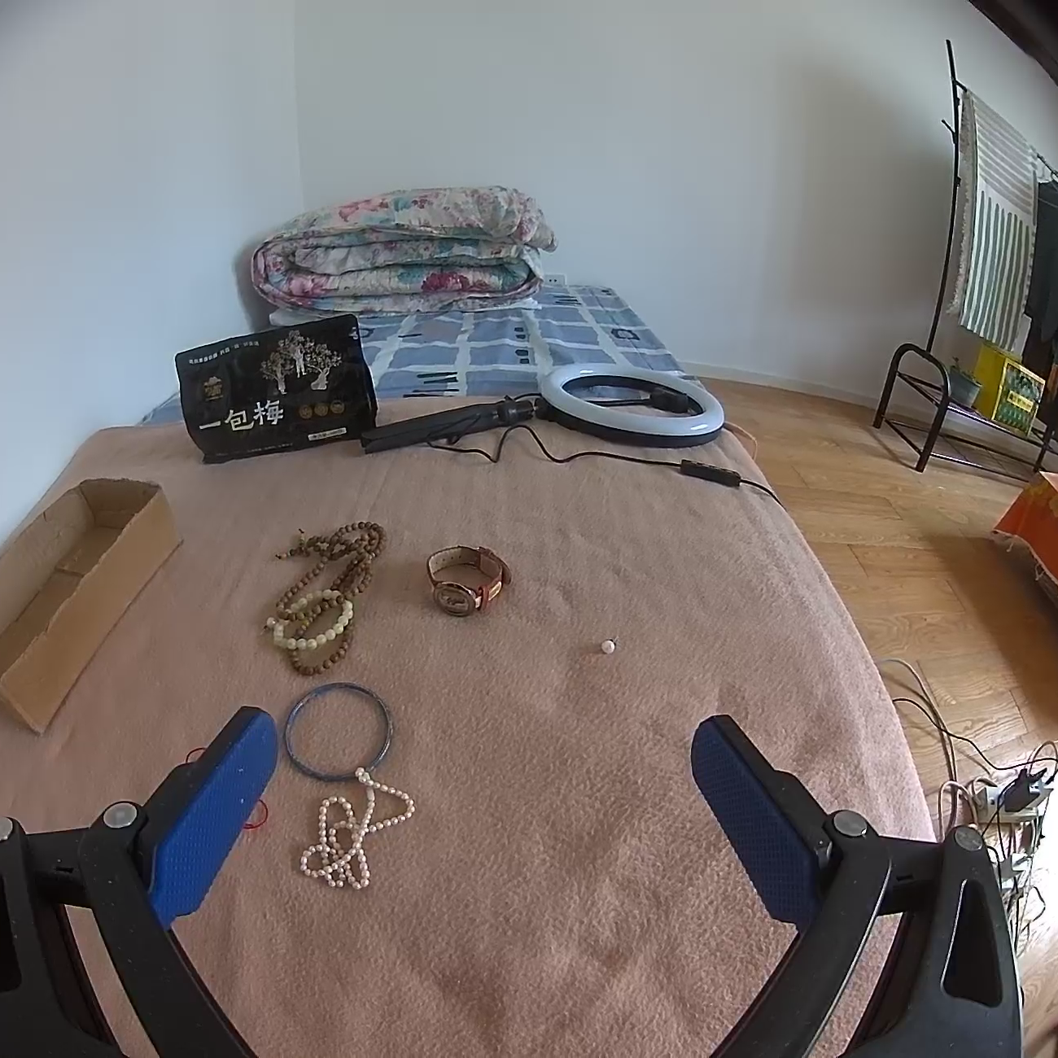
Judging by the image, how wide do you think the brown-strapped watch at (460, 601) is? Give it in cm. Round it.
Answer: Something like 6 centimetres.
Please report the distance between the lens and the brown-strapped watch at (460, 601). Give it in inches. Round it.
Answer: The camera is 14 inches from the brown-strapped watch at (460, 601).
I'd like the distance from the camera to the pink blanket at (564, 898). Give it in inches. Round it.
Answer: Maybe 8 inches.
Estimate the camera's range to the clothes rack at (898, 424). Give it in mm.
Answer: Roughly 1406 millimetres from the viewpoint.
